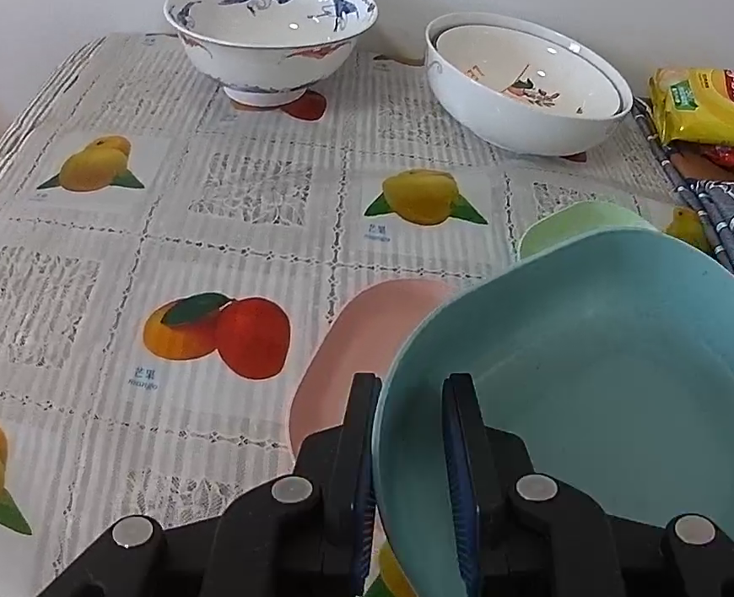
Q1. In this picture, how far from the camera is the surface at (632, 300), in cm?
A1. 15.1

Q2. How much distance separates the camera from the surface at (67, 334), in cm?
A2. 26.2

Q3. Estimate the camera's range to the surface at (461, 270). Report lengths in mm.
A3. 331

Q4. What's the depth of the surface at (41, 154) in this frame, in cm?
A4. 34.4

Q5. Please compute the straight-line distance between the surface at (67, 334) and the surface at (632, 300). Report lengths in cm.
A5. 28.0

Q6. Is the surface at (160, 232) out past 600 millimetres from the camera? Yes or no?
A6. No.

